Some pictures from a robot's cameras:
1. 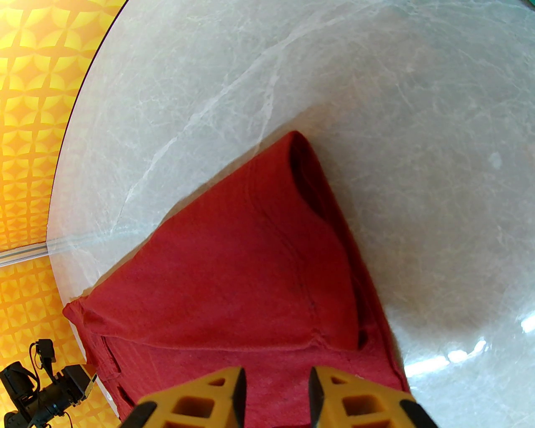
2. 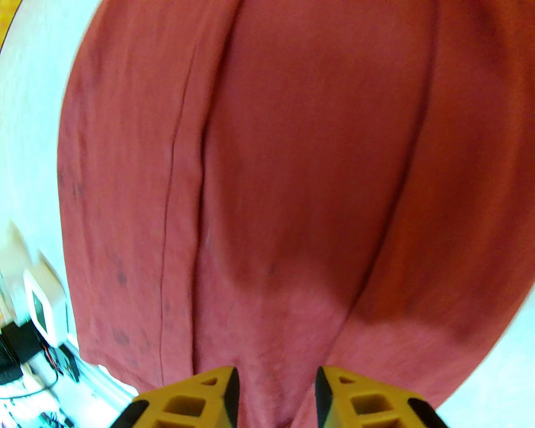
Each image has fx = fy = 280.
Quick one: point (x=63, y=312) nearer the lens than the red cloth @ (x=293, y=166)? No.
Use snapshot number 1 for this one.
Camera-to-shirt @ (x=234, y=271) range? About 13.3 cm.
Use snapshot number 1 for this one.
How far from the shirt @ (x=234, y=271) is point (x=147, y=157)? That's roughly 11.4 cm.
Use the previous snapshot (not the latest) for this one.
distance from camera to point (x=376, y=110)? 9.3 cm or so.
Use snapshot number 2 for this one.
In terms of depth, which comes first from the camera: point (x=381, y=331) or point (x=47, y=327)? The closer one is point (x=381, y=331).
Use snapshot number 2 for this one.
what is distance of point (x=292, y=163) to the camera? It's 11.1 cm away.
